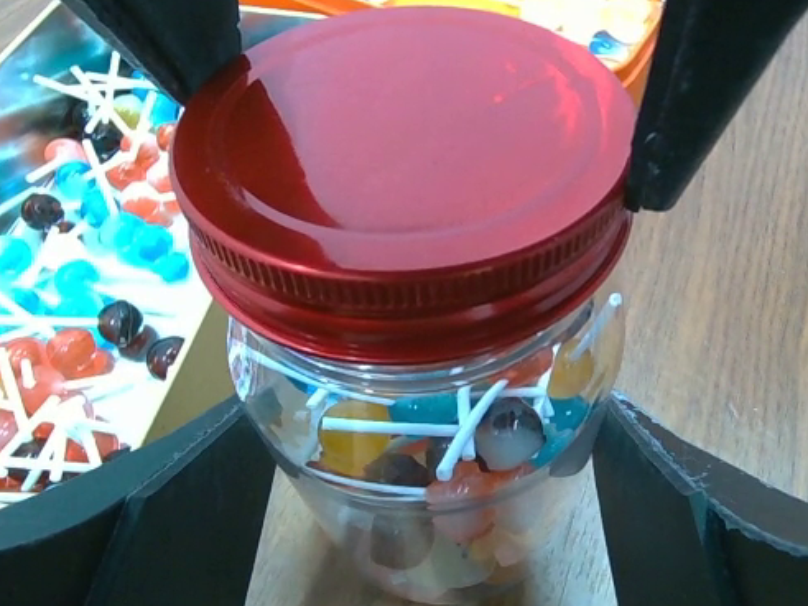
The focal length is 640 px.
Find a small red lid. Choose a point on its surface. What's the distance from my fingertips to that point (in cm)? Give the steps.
Where the fingertips would meet: pixel (437, 402), depth ~ 14.8 cm
Small red lid: pixel (399, 177), depth ~ 7.5 cm
Ahead = object depth - fingertip depth = 7.5 - 14.8 = -7.3 cm
Right of the fingertips ~ 0.0 cm
Down from the fingertips ~ -3.8 cm
Distance = sqrt(ahead**2 + right**2 + down**2) = sqrt((-7.3)**2 + 0.0**2 + (-3.8)**2) = 8.2 cm
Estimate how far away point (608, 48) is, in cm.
29.6
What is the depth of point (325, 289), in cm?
6.7
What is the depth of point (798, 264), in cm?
24.1
